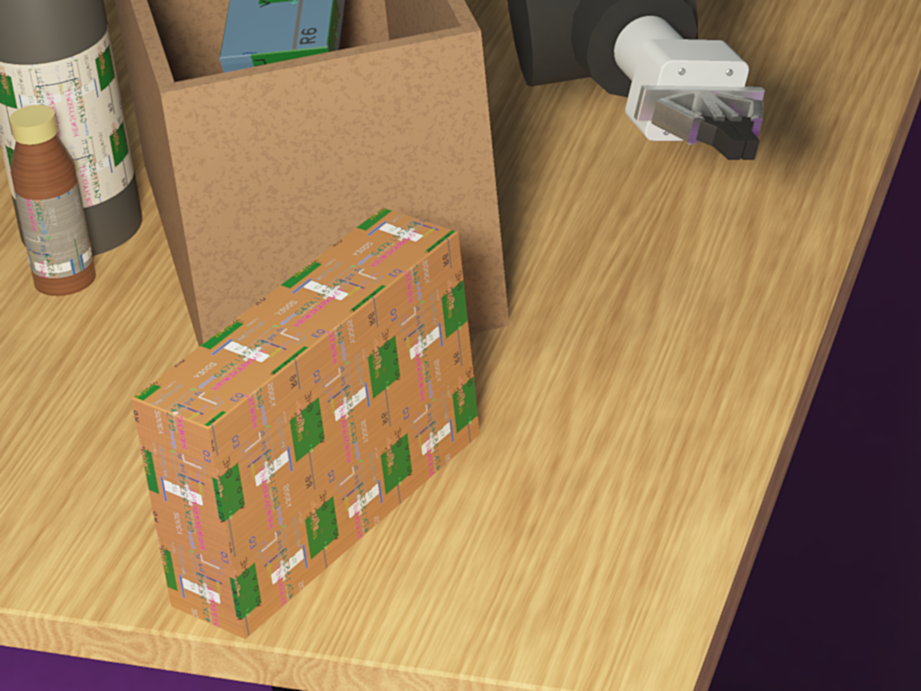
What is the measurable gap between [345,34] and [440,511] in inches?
18.77

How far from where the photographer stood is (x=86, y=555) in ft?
5.54

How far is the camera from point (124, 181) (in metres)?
1.96

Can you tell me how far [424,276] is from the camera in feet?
5.42

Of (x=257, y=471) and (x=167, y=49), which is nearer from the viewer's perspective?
(x=257, y=471)

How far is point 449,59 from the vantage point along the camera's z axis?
173.2 centimetres

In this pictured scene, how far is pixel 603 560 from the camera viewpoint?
1.64m

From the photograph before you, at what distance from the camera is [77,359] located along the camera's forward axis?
1863mm

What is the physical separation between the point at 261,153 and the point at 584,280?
26.6 centimetres

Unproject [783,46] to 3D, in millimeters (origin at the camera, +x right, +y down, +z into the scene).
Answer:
(245, -226, 2127)

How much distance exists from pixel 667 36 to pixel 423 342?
28.0 cm

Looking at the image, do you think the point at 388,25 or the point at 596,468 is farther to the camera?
the point at 388,25

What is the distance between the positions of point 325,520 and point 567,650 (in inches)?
6.62

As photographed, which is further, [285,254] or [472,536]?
[285,254]

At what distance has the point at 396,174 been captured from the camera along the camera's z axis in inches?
69.56

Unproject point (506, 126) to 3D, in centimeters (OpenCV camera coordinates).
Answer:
(3.4, -16.1, 206.5)

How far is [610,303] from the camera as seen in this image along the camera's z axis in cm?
186.1
